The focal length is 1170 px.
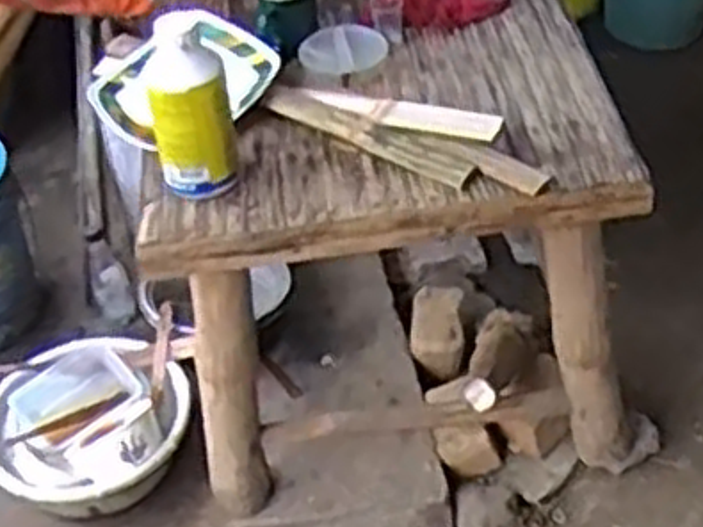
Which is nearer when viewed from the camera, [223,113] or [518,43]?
[223,113]

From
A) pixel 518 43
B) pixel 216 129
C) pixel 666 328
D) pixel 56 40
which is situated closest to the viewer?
pixel 216 129

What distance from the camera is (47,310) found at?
2142 millimetres

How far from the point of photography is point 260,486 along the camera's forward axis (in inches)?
69.41

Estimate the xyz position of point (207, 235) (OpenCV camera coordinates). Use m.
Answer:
(-0.174, -0.034, 1.424)

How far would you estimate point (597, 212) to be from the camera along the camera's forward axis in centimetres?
144.9

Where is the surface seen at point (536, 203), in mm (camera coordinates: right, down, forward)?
(228, -73, 1423)

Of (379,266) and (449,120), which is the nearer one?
(449,120)

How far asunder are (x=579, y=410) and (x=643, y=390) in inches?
9.05

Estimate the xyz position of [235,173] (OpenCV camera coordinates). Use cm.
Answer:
(-14.3, -11.2, 145.7)

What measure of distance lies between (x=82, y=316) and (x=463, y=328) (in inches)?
28.03

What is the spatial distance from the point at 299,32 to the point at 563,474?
2.697ft

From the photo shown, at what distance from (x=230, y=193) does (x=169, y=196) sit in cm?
7.8

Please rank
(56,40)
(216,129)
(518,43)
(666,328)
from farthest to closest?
(56,40) → (666,328) → (518,43) → (216,129)

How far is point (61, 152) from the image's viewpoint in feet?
8.348

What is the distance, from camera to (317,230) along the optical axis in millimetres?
1429

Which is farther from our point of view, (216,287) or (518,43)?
(518,43)

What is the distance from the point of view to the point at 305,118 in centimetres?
156.8

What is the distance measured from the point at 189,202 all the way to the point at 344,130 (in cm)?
23.2

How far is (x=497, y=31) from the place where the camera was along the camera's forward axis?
174.9 cm

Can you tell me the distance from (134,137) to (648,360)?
94.8 centimetres

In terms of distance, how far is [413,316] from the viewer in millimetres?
2077

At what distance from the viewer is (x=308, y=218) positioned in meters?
1.435
